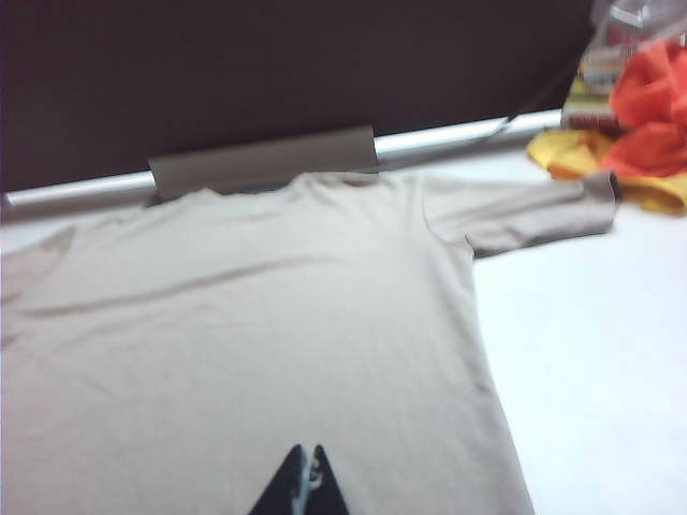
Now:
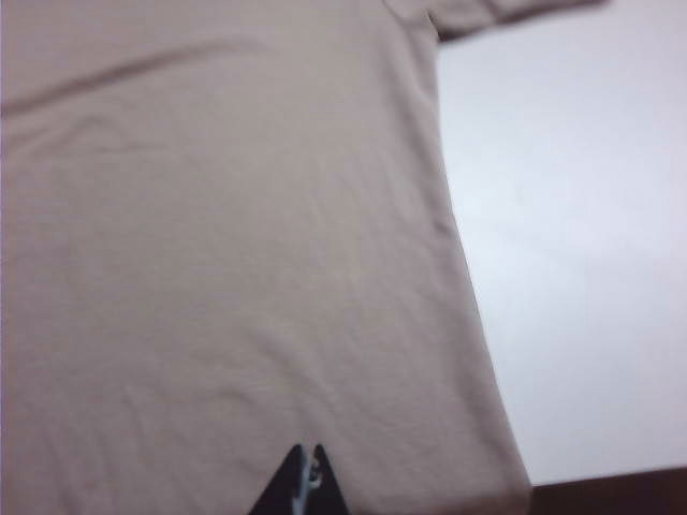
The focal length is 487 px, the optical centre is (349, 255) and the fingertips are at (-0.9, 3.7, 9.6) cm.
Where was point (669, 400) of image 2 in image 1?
out of view
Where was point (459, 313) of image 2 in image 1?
[501, 458]
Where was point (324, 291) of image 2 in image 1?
[378, 436]
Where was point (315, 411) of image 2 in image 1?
out of view
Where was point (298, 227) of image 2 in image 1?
[358, 385]
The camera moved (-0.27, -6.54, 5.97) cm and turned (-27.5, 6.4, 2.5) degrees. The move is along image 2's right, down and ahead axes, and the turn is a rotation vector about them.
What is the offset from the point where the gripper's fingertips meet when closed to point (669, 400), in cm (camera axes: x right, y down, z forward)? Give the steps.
In image 1: out of view, so can't triangulate
Estimated depth ≈ 23.7 cm
Right of the camera = (x - centre x) · depth / focal length = (669 - 349) · 23.7 / 487 = 15.6 cm
Down from the camera = (y - centre y) · depth / focal length = (400 - 255) · 23.7 / 487 = 7.1 cm
From the fingertips = (right, down, depth) - fingertips = (15.6, 7.1, 23.7) - (-0.9, 3.7, 9.6) = (16.5, 3.4, 14.1) cm
Between the fingers? no
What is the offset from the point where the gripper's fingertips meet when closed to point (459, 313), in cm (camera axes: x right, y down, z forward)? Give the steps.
In image 1: (501, 458)
Lens distortion: small
Without the rotation = (501, 458) rotated by (27.5, -6.4, -2.5) degrees = (437, 206)
Parallax in y = 206 - 313 = -107 px
Pixels from centre = 206 - 255 = -49 px
Depth = (focal length · move down - pixels from centre · move ahead) / parallax = (487 · (-6.54) - (-49) · 5.97) / (-107) = (-3184.98 - (-292.53)) / (-107) = -2892.45 / (-107) = 27.0 cm
Right of the camera = (x - centre x) · depth / focal length = (459 - 349) · 27.0 / 487 = 6.1 cm
Down from the camera = (y - centre y) · depth / focal length = (313 - 255) · 27.0 / 487 = 3.2 cm
From the fingertips = (right, down, depth) - fingertips = (6.1, 3.2, 27.0) - (-0.9, 3.7, 9.6) = (7.0, -0.5, 17.4) cm
Between the fingers? no
